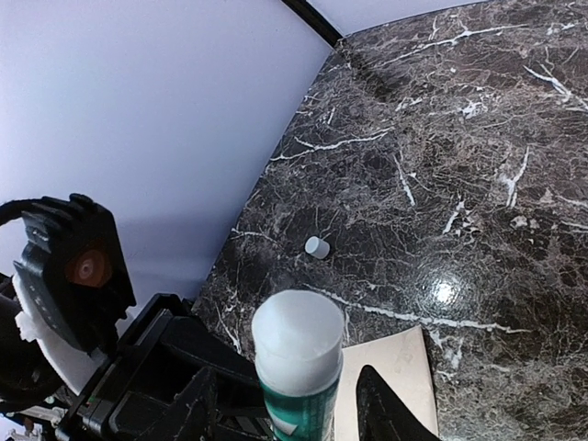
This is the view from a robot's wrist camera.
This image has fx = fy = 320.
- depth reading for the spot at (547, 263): 19.8 cm
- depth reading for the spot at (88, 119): 47.7 cm
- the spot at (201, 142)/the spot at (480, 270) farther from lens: the spot at (201, 142)
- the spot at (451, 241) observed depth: 28.0 cm
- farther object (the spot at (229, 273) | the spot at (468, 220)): the spot at (229, 273)
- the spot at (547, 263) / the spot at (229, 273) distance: 48.7 cm
